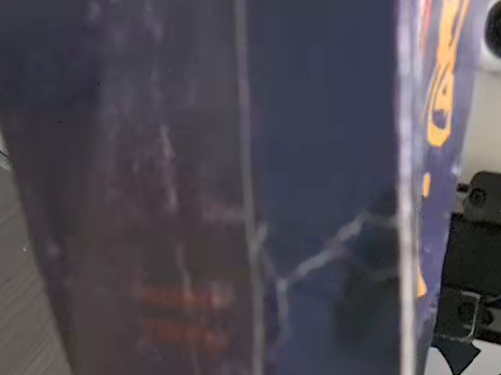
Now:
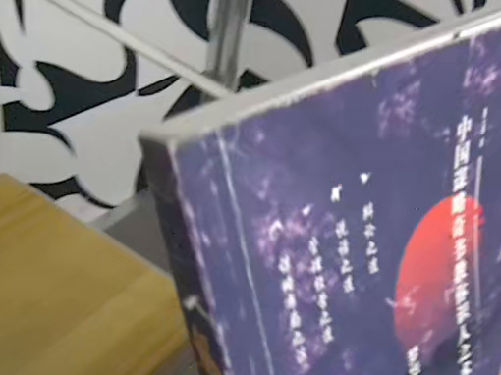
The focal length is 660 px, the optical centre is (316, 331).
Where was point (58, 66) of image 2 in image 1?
out of view
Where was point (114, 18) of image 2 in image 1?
out of view
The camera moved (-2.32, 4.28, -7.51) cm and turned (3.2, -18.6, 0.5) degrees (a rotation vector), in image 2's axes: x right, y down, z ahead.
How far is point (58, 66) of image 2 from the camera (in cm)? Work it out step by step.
Match in image 1: out of view, so can't triangulate
Depth by eye ≈ 69.8 cm
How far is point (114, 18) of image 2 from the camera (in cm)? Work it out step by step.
Match in image 1: out of view, so can't triangulate
Depth by eye ≈ 73.9 cm
